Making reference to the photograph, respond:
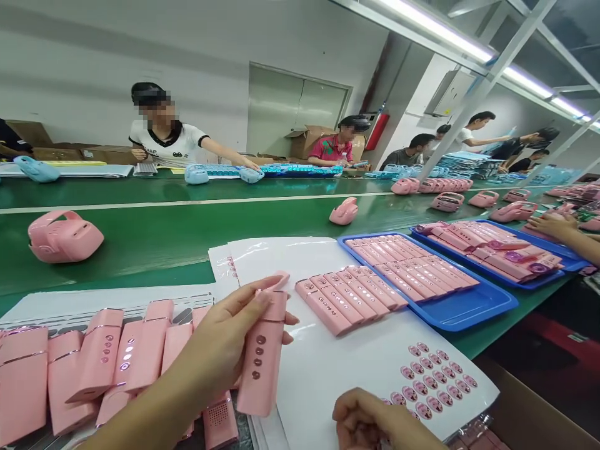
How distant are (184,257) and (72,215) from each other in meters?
0.26

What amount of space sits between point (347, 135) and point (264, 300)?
1951mm

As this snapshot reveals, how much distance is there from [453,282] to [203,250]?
1.962 ft

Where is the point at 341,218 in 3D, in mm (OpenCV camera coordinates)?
(139, -28, 692)

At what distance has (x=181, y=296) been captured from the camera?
1.041 ft

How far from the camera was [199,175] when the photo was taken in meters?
0.90

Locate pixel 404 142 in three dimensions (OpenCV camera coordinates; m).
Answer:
(1.680, -1.773, 3.394)

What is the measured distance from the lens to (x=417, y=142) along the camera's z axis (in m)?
2.22

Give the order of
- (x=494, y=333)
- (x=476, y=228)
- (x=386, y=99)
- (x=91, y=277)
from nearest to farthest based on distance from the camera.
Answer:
(x=91, y=277), (x=494, y=333), (x=476, y=228), (x=386, y=99)

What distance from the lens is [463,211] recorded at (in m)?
1.44

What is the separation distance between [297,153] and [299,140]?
28.6cm

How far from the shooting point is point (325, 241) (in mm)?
539

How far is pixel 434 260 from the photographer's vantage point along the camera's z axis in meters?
0.56

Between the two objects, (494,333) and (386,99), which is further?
(386,99)

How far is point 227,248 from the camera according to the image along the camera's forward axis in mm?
452

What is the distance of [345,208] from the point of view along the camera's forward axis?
676mm

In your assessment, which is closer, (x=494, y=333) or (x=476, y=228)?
(x=494, y=333)

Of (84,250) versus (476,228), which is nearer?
(84,250)

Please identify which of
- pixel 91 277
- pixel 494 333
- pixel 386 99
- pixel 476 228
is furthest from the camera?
pixel 386 99

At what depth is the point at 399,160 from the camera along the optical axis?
2.64m

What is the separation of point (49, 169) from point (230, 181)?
749 millimetres

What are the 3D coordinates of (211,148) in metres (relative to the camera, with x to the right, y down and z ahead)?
(-0.546, -0.622, 1.152)

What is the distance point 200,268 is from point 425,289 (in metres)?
0.48
